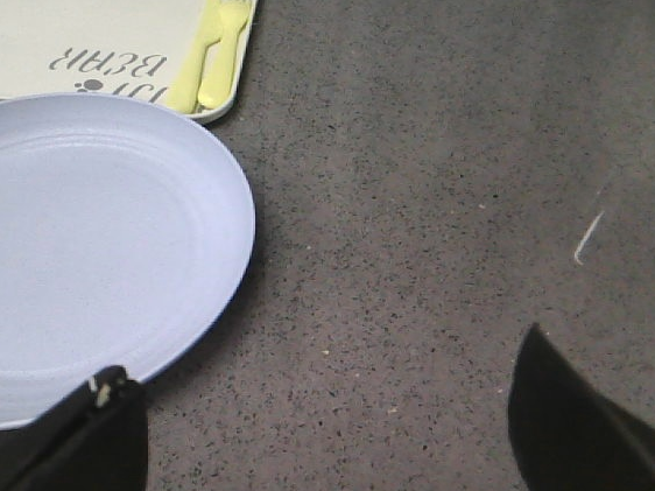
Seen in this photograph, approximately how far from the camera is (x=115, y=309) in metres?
0.308

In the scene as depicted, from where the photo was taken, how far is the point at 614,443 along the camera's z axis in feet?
0.266

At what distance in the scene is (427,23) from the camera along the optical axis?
51.7cm

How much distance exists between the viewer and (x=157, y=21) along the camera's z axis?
1.570 ft

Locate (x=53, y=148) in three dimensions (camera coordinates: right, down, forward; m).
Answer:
(-0.178, -0.063, 0.370)

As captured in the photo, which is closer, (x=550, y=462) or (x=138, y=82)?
(x=550, y=462)

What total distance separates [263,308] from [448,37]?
31.7cm

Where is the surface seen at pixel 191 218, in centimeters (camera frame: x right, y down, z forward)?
(-8.3, -1.6, 34.8)

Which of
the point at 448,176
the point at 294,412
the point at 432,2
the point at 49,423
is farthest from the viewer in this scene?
the point at 432,2

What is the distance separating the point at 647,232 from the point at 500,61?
7.60 inches

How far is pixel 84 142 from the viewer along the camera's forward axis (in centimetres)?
37.3

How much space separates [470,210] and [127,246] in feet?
0.711

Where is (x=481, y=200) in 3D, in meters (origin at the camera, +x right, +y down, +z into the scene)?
(0.102, -0.030, 0.385)

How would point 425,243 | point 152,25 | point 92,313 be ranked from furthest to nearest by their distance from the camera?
point 152,25, point 425,243, point 92,313

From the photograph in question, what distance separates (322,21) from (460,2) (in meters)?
0.138

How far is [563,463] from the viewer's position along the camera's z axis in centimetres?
9.5

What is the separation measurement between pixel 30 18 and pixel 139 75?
12.1cm

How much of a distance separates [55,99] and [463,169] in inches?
10.83

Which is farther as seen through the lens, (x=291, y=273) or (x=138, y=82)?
(x=138, y=82)

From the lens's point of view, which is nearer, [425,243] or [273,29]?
[425,243]

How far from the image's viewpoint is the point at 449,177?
396 mm

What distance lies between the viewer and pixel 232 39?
18.28 inches

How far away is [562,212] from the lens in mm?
384
